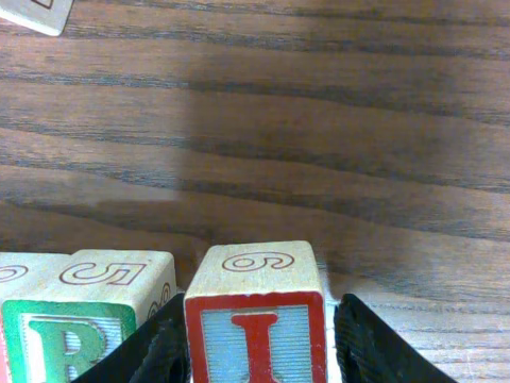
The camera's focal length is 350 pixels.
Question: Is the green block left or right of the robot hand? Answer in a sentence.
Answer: It's left for the green block.

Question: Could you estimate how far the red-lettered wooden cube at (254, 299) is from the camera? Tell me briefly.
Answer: 0.071 meters or so.

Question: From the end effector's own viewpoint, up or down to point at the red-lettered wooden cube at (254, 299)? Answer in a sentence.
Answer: It has to go up to point at the red-lettered wooden cube at (254, 299).

